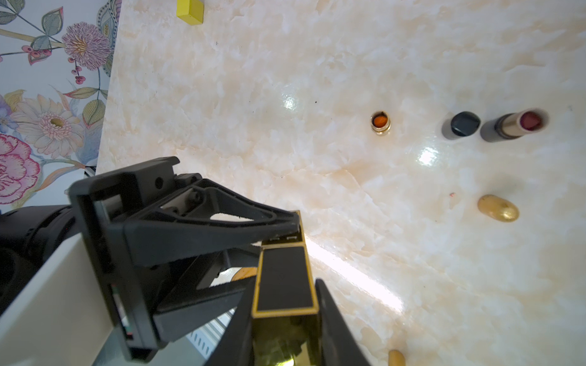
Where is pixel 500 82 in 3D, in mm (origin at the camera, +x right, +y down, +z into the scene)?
(195, -88, 201)

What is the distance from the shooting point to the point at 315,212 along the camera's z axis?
0.288 meters

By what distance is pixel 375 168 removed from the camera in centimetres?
25.2

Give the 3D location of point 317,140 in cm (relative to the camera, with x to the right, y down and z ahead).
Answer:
(3.2, -5.3, 27.8)

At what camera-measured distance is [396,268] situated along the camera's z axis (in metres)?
0.252

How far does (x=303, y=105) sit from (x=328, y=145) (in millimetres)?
62

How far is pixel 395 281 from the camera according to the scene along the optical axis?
0.254 m

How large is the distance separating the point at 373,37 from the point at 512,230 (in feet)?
0.759

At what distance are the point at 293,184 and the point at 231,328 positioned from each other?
0.234m

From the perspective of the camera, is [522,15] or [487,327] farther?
[487,327]

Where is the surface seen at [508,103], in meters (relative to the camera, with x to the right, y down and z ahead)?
(0.200, -0.069, 0.201)

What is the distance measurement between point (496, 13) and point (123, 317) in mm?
357

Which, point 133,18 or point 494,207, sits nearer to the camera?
point 494,207

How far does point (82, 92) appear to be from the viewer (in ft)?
1.588

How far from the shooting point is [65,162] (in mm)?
514

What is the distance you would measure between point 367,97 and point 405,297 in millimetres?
220

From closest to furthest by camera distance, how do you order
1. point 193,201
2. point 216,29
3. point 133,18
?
point 193,201, point 216,29, point 133,18

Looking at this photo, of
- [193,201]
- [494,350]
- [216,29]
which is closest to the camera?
[193,201]

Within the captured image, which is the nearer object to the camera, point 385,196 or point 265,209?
point 265,209

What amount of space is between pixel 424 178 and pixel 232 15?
34.6 centimetres

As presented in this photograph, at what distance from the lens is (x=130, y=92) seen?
1.440 ft

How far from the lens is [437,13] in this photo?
0.704ft

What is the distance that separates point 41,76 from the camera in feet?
1.376
